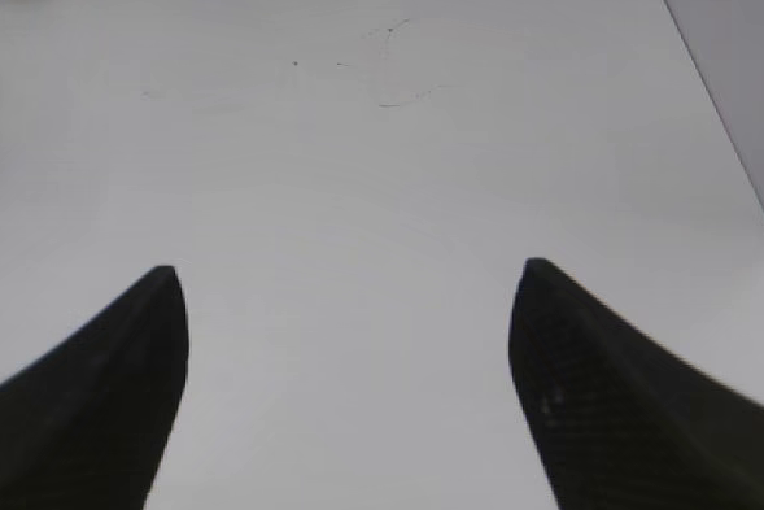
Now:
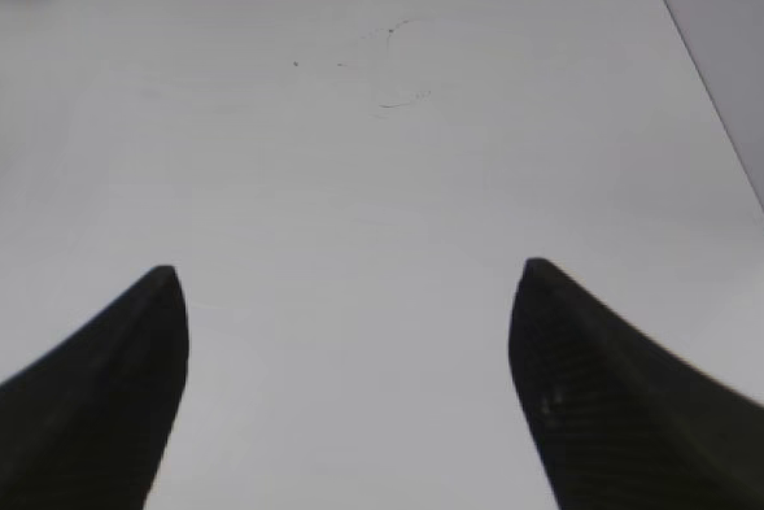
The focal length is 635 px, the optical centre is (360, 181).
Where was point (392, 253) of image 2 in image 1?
[392, 254]
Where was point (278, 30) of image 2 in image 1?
[277, 29]
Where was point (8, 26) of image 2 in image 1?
[7, 25]
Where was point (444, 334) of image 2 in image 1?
[444, 334]
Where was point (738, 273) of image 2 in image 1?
[738, 273]
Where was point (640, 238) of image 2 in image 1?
[640, 238]
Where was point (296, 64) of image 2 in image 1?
[295, 63]
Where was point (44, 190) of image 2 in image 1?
[43, 190]
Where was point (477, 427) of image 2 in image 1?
[477, 428]
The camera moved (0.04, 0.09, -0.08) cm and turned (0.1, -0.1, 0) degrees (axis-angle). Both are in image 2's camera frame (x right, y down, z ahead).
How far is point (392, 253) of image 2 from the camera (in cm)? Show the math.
Same point in image 1: (392, 254)
Lens distortion: small
With the camera's turn undone = (392, 254) rotated by (-0.1, 0.1, 0) degrees = (393, 255)
Shift in y = 255 - 253 = 2 px, too small to triangulate
Estimated depth ≈ 37.5 cm
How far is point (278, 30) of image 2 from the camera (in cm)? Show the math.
Same point in image 1: (277, 29)
Lens distortion: small
With the camera's turn undone = (277, 29) rotated by (-0.1, 0.1, 0) degrees = (278, 30)
Shift in x = 278 - 278 = 0 px, too small to triangulate
Estimated depth ≈ 49.7 cm
